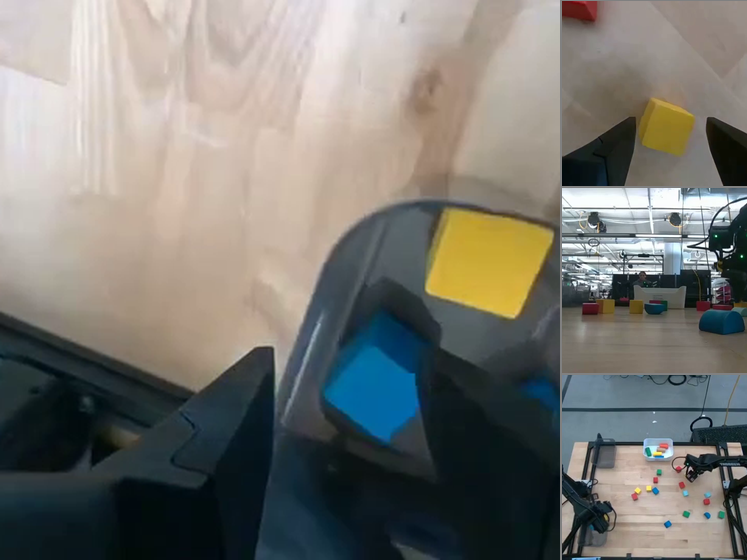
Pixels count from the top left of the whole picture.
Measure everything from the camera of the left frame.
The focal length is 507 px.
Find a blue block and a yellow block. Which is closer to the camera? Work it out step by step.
Blue block: pixel (371, 388), depth ≈ 18.2 cm
Yellow block: pixel (490, 260), depth ≈ 15.2 cm
Depths: 15.2 < 18.2
Closer: yellow block
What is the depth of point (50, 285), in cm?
24.3
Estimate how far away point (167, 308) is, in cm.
23.1
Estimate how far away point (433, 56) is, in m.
0.166
